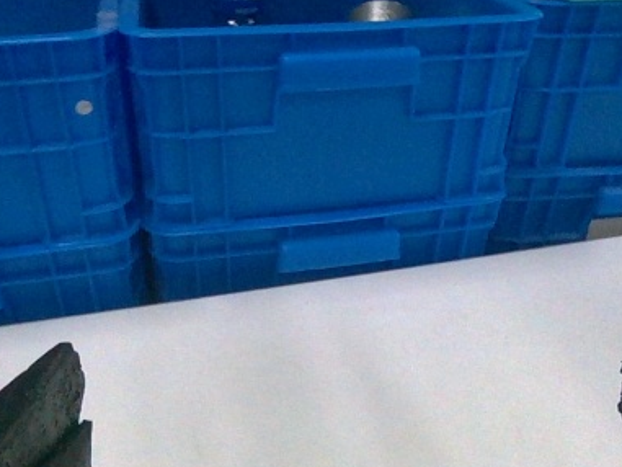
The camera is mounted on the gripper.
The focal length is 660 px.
What is the depth value of the surface at (426, 177), in mm?
approx. 553 millimetres
how far the surface at (159, 155) from the surface at (426, 177)
(Unit: mm)
approx. 219 millimetres
Where along the depth axis is the surface at (160, 88), counting from the camera, in mm?
approx. 463 millimetres
How far does the surface at (239, 262) sit from the surface at (279, 307), in mm?
approx. 57 millimetres
How far is the surface at (33, 374) from me, looking through this camera, in mm?
approx. 90 millimetres
What depth does the camera see the surface at (239, 262) at, in mm?
approx. 551 millimetres
